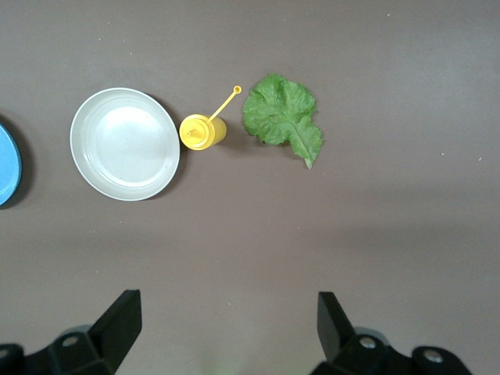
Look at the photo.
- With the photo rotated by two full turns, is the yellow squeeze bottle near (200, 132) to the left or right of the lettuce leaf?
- Left.
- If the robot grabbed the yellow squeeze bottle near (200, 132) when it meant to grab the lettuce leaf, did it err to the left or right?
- Left.
